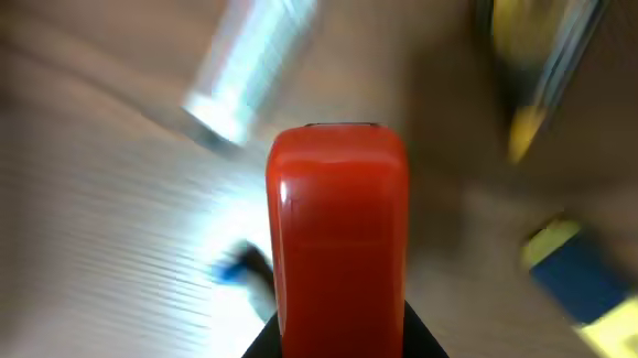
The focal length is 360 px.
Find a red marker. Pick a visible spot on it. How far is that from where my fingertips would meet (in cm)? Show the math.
Where the fingertips would meet: pixel (348, 328), depth: about 9.5 cm
Red marker: pixel (337, 253), depth: about 5.8 cm
Forward = object depth - fingertip depth = 5.8 - 9.5 = -3.7 cm
Right of the fingertips: about -0.2 cm
Down from the fingertips: about -2.6 cm
Straight-line distance = sqrt(forward^2 + right^2 + down^2) = sqrt((-3.7)^2 + (-0.2)^2 + (-2.6)^2) = 4.5 cm
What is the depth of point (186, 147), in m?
0.14
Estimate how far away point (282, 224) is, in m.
0.06
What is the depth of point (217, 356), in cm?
17.0
